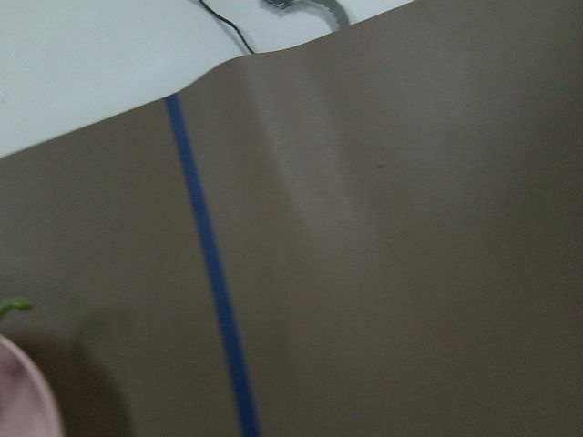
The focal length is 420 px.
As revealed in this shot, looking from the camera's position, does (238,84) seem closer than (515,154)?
No

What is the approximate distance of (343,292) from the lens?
0.827 feet

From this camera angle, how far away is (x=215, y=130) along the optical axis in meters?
0.302

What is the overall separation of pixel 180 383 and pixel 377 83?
0.233 metres

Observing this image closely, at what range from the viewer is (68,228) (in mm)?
294

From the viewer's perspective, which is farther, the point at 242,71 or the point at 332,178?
the point at 242,71

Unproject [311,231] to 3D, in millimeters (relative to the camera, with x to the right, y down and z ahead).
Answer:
(13, 7, 267)

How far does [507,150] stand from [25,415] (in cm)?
33.8

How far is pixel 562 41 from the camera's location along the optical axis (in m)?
0.280

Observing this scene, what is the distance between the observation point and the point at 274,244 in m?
0.268

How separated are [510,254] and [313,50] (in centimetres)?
19.3

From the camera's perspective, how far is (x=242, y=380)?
0.804 feet

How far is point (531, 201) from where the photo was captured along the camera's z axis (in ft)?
0.826

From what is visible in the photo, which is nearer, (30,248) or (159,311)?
(159,311)

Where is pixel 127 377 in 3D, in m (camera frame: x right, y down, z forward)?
(-0.101, 0.096, 0.258)

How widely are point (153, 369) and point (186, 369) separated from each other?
21 millimetres

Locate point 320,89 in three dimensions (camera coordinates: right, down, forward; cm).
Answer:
(2.0, -9.3, 29.9)

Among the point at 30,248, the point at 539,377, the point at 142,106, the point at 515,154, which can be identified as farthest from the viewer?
the point at 142,106

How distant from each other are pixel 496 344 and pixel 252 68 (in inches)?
9.56

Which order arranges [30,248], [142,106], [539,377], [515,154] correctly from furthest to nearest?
1. [142,106]
2. [30,248]
3. [515,154]
4. [539,377]

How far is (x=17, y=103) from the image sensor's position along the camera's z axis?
0.376 m

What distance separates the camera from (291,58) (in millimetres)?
312

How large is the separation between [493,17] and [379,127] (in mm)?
115
